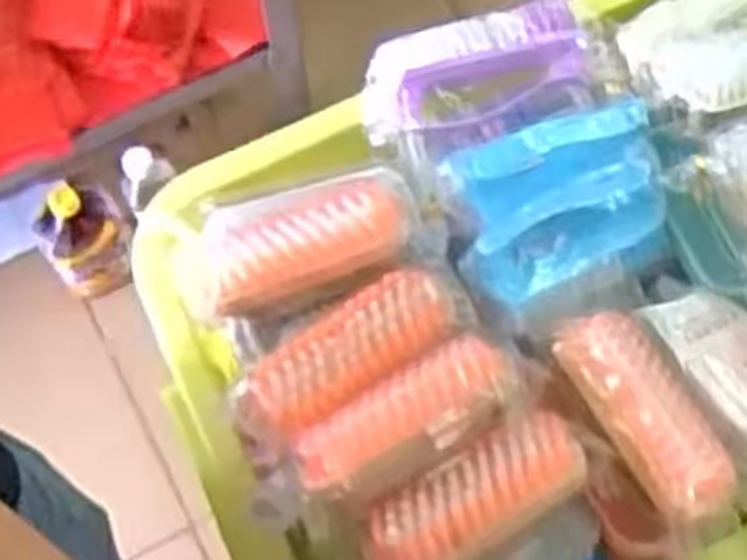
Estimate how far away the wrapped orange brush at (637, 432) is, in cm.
70.1
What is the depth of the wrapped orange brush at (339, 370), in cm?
71.1
